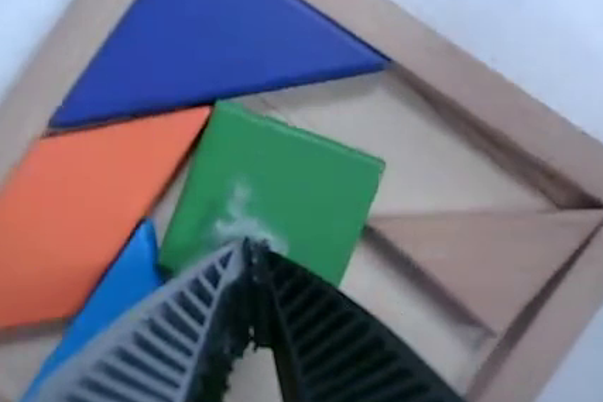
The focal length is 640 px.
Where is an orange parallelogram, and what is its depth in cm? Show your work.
Pixel: (62, 223)
Edge pixels: (0, 187), (107, 266)
Span in the image = sqrt((107 - 0)^2 + (266 - 187)^2) = 133 px
Physical span: about 2.5 cm
Distance from the camera = focal length * physical span / span in the image = 640 * 2.5 / 133 = 12.0 cm
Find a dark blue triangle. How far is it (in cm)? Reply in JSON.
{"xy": [211, 33], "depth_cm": 12.1}
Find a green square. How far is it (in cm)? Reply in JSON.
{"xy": [288, 186], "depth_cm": 12.0}
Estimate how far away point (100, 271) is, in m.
0.121
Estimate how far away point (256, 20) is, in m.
0.121
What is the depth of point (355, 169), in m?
0.120
